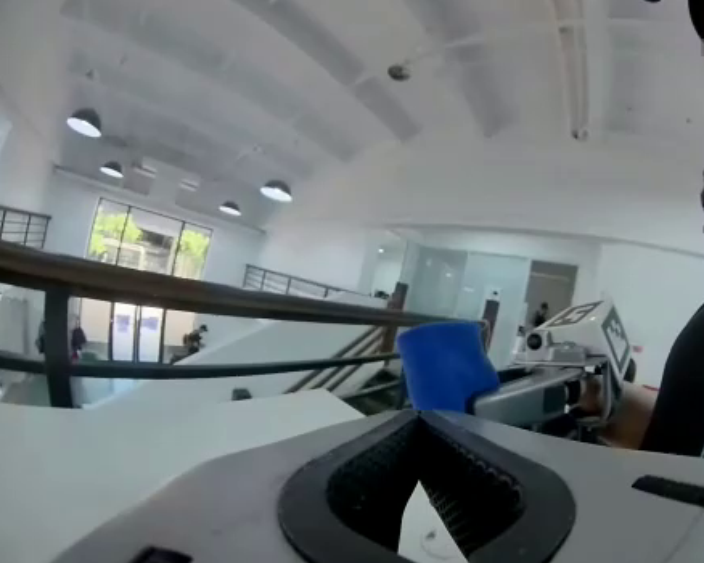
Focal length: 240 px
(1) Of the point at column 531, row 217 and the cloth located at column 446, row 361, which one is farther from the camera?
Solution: point at column 531, row 217
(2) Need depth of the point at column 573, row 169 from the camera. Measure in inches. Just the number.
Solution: 83.5
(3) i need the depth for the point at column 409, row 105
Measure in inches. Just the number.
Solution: 130.3
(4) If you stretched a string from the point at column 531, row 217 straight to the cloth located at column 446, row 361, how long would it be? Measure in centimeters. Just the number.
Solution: 329.3
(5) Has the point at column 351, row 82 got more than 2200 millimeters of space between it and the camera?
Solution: yes
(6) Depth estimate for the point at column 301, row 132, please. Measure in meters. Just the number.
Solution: 4.537
